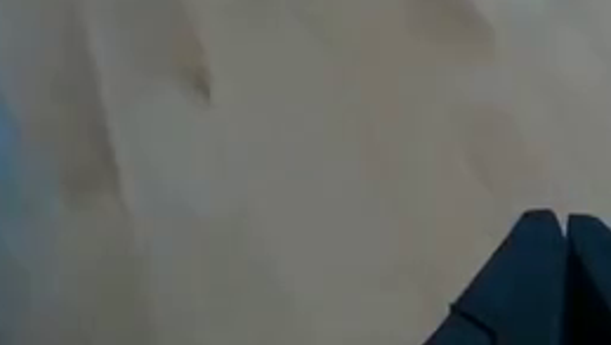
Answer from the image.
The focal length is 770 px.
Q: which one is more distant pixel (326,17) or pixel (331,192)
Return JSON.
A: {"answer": "pixel (326,17)"}
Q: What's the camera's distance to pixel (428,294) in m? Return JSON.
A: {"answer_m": 0.272}
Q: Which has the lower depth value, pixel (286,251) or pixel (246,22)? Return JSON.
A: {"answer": "pixel (286,251)"}
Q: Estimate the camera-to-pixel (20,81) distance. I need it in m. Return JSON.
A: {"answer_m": 0.333}
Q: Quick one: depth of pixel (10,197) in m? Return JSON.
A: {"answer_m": 0.299}
